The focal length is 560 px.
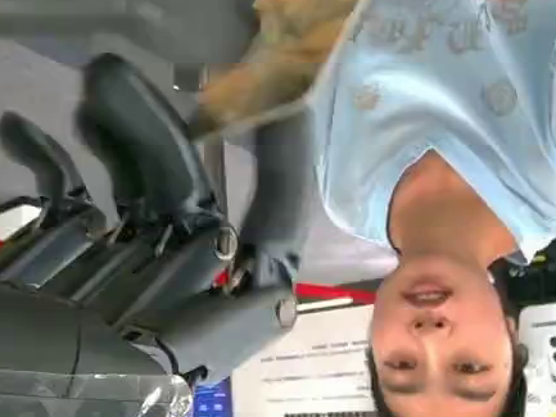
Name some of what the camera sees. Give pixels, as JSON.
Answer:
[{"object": "card", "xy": [290, 34]}]

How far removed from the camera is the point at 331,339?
589.1cm

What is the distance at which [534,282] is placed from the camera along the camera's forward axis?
1713mm

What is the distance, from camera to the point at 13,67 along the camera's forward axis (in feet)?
6.464

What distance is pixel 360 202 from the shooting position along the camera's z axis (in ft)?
2.205

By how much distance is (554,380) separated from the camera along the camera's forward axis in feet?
5.114
